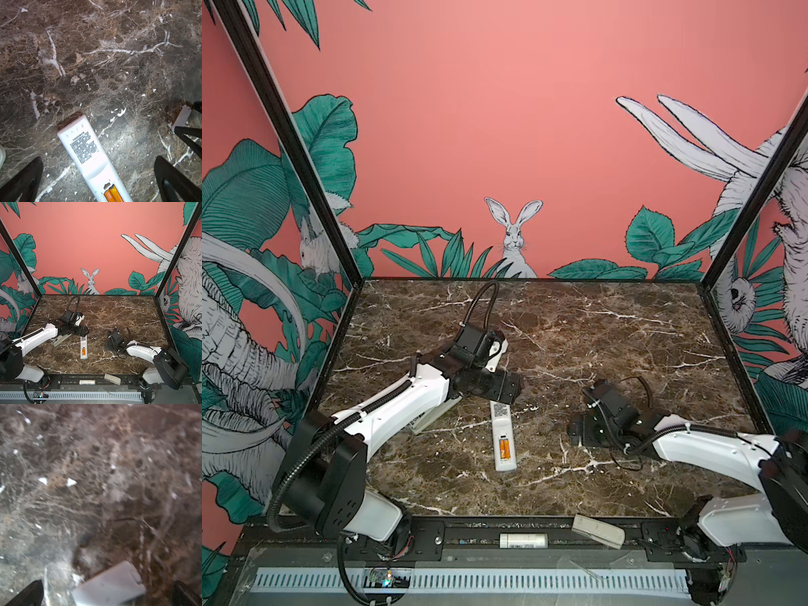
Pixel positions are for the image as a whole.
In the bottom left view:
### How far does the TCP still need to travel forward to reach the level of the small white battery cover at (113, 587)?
8 millimetres.

